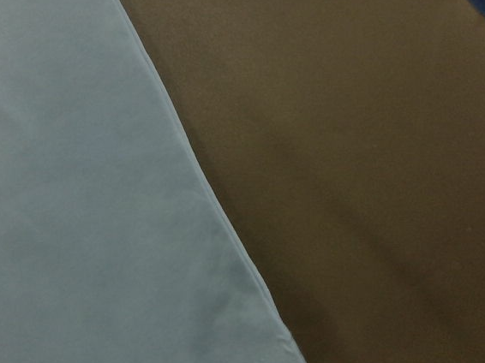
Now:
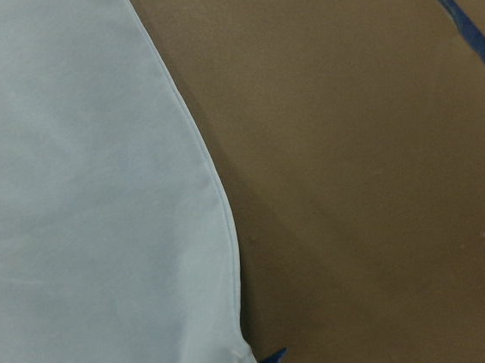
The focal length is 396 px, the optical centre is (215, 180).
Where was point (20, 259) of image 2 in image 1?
out of view
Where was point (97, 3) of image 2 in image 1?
out of view
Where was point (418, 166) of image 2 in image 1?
[419, 139]
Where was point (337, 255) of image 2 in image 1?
[327, 240]
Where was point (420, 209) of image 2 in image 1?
[422, 187]
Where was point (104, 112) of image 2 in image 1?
[60, 77]
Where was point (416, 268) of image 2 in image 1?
[418, 254]
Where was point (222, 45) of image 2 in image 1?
[198, 4]
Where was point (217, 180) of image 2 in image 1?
[189, 153]
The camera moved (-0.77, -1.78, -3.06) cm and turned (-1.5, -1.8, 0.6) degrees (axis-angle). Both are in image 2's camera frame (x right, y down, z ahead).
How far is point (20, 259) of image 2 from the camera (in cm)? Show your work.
Match in image 1: out of view, so can't triangulate
Depth: about 22.4 cm
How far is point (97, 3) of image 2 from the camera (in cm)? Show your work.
Match in image 1: out of view, so can't triangulate
Depth: about 25.7 cm
